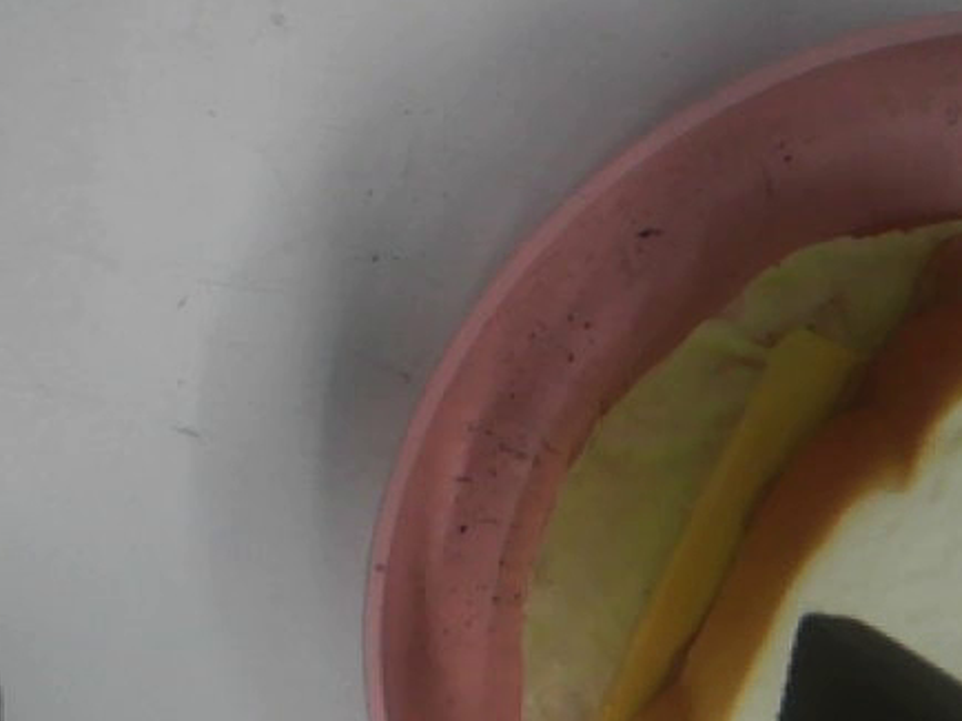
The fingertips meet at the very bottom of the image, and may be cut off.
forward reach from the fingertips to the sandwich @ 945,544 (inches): 2.1
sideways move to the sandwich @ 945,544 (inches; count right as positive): 3.5
